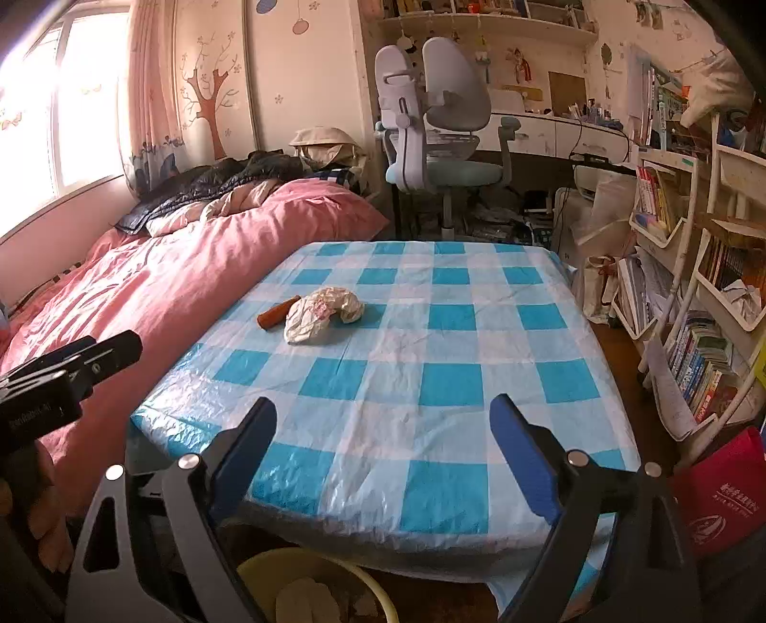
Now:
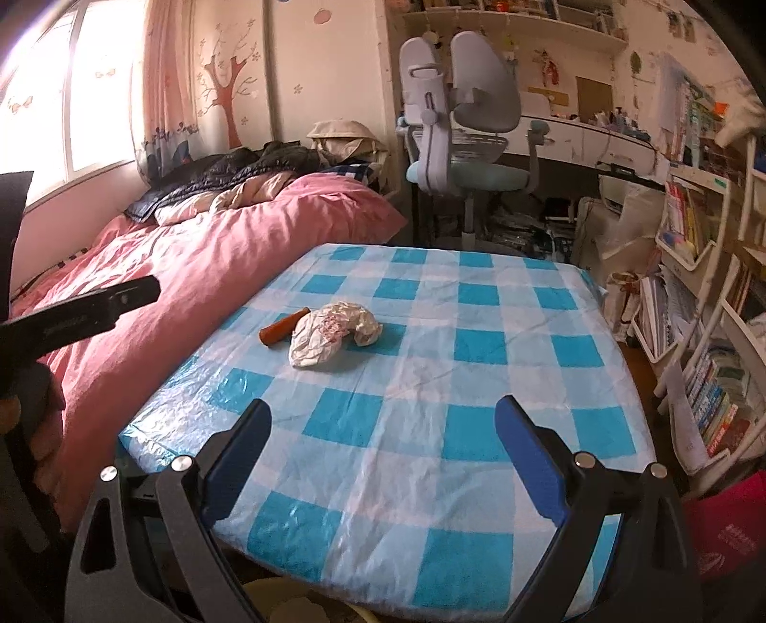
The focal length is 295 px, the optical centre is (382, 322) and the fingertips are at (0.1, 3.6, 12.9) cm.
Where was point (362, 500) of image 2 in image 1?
[351, 441]
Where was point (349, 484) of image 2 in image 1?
[340, 430]
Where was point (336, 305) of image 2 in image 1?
[323, 290]
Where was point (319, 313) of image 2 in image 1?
[309, 298]
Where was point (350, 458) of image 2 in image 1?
[340, 410]
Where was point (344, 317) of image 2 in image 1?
[331, 299]
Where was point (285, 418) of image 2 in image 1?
[283, 384]
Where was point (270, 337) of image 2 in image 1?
[267, 321]
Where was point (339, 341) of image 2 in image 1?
[327, 319]
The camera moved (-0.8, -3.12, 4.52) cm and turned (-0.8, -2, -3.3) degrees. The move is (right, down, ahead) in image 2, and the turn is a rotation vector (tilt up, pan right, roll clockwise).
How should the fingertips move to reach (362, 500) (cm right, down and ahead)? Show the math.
Match in image 1: (351, 441)
Lens distortion: too large to triangulate
Estimated depth: about 17.3 cm
Right of the camera: about -1.4 cm
Down from the camera: about 12.0 cm
Offset = (right, down, depth) - fingertips = (-1.4, 12.0, 17.3) - (0.1, 3.6, 12.9) = (-1.5, 8.4, 4.4) cm
If I closed now, would that point be between the fingertips? no
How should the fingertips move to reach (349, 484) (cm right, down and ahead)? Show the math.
Match in image 1: (340, 430)
Lens distortion: too large to triangulate
Estimated depth: about 18.4 cm
Right of the camera: about -2.3 cm
Down from the camera: about 11.4 cm
Offset = (right, down, depth) - fingertips = (-2.3, 11.4, 18.4) - (0.1, 3.6, 12.9) = (-2.4, 7.8, 5.5) cm
If I closed now, would that point be between the fingertips? no
